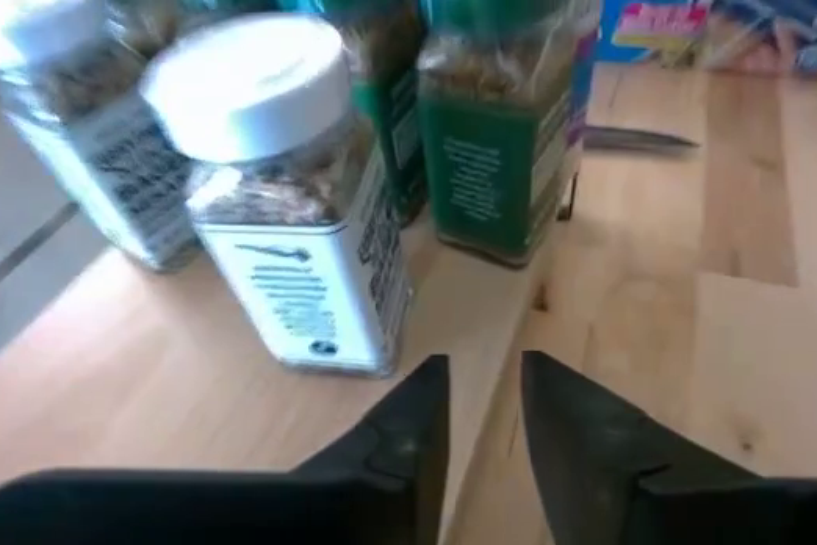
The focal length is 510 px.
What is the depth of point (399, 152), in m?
0.195
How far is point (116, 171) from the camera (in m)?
0.184
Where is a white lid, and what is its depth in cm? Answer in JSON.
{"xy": [11, 33], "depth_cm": 14.9}
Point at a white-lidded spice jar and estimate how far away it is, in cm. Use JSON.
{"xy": [248, 85], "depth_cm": 10.7}
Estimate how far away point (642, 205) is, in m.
0.285
